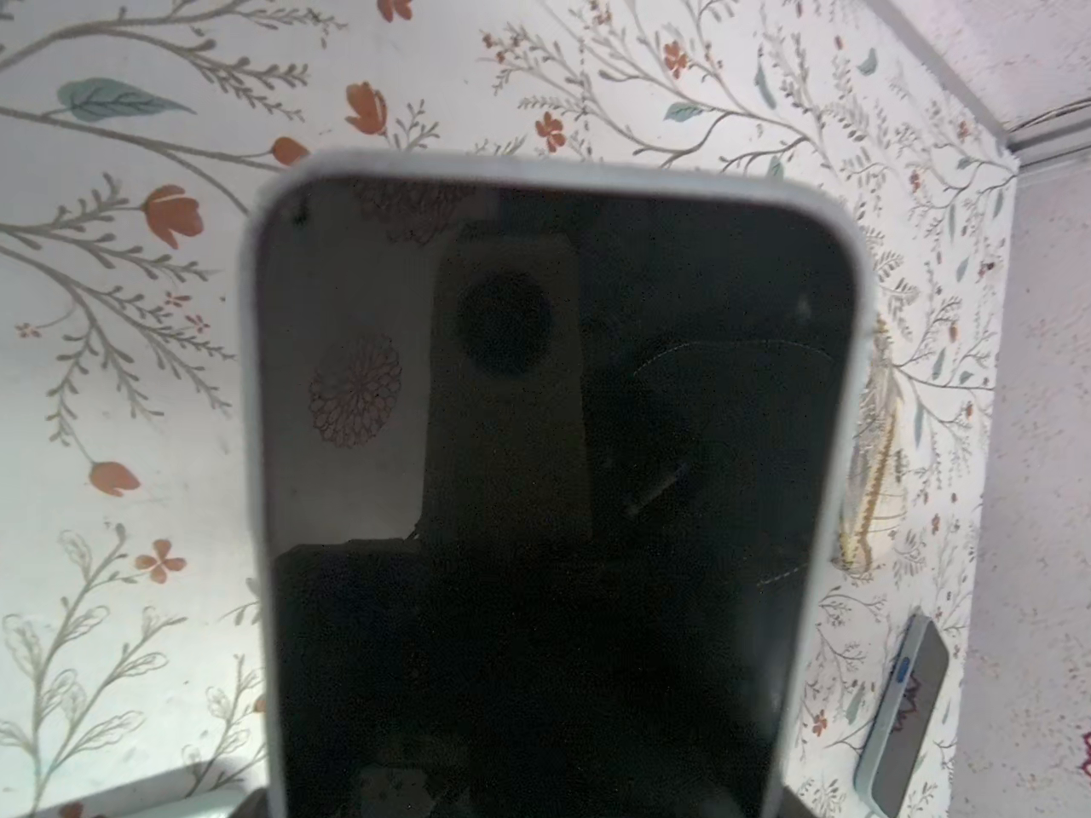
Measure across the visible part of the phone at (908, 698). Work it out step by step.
Actual size ≈ 14.3 cm
Endpoints: (872, 809), (933, 625)
Size in pixels = √((933 - 872)² + (809 - 625)²) = 194 px
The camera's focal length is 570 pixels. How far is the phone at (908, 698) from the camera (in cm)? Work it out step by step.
Distance from the camera = focal length · actual size / size in pixels = 570 · 14.3 / 194 = 42.0 cm
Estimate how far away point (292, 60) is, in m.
0.18
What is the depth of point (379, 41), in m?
0.19
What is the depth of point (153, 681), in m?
0.17
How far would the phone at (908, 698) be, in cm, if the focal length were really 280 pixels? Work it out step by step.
Distance from the camera = focal length · actual size / size in pixels = 280 · 14.3 / 194 = 20.6 cm
